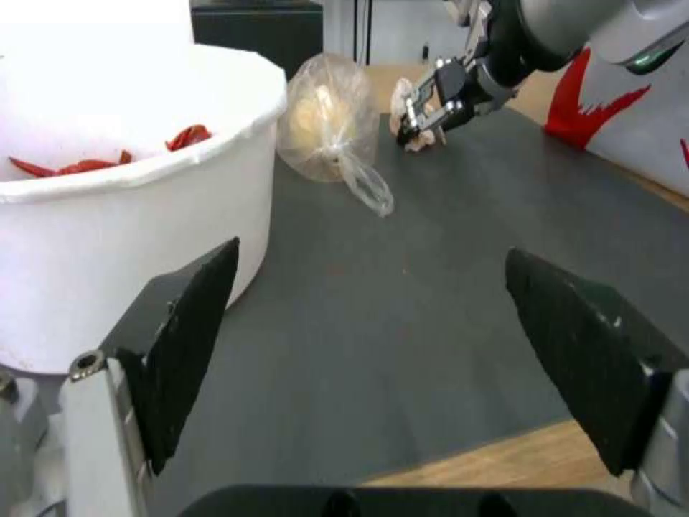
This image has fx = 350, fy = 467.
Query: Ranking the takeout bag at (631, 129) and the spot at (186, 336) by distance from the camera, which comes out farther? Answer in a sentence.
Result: That would be the takeout bag at (631, 129).
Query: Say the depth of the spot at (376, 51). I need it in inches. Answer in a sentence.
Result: It's 130.5 inches away.
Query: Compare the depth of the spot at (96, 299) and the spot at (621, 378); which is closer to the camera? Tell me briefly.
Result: The spot at (621, 378).
